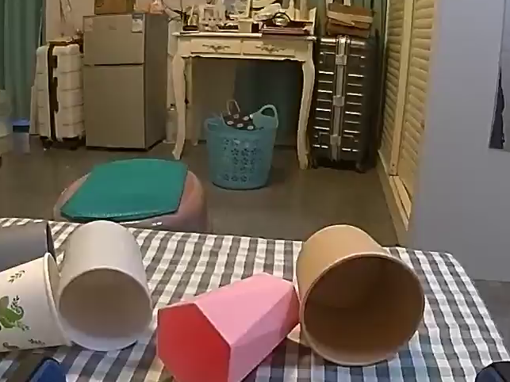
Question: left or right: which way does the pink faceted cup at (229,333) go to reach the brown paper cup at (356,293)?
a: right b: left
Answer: a

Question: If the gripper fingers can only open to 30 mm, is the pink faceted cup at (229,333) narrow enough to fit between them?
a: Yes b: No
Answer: b

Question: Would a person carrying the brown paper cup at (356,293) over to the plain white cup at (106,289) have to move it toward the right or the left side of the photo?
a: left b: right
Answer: a

